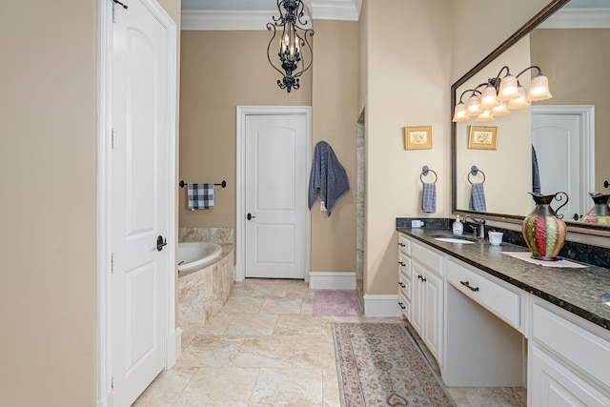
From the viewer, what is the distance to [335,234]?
376 centimetres

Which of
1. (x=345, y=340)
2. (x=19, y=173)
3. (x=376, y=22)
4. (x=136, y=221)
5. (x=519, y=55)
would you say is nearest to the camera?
(x=19, y=173)

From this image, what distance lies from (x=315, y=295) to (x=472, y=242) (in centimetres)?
193

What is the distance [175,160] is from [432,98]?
2.33 metres

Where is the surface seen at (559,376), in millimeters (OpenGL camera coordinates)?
(793, -540, -919)

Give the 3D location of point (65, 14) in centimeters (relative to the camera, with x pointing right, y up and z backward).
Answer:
(-94, 74, -115)

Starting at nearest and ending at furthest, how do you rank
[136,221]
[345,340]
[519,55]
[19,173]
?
[19,173], [136,221], [519,55], [345,340]

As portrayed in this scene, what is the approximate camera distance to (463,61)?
2588 mm

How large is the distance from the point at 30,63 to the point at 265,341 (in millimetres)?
2160

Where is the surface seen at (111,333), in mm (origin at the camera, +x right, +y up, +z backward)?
(-932, -626, -1426)

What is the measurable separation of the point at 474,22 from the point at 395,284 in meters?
2.37

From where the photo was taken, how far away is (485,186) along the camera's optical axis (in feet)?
7.53

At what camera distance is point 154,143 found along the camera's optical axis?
182cm

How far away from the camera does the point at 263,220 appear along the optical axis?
404 cm

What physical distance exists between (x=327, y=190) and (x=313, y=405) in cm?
239

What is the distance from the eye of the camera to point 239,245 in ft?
13.0

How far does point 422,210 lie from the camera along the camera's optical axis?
2777mm

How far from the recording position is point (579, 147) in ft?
4.85

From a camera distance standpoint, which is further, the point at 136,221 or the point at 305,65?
the point at 305,65

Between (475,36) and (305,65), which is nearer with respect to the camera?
(475,36)

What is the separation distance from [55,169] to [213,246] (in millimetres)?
2627

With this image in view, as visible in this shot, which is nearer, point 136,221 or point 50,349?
point 50,349

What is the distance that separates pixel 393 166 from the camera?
281cm
